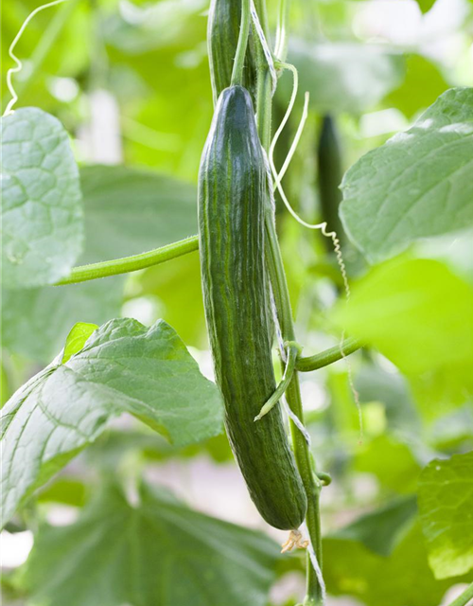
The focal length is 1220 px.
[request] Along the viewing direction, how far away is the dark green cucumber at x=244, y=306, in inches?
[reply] 31.4
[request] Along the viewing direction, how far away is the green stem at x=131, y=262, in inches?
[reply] 33.6
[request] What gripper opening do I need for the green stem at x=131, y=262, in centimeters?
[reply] 1.0
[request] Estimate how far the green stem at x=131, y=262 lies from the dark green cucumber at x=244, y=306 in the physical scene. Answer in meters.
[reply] 0.101
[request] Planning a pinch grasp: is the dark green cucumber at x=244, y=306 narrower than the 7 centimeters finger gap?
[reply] Yes.
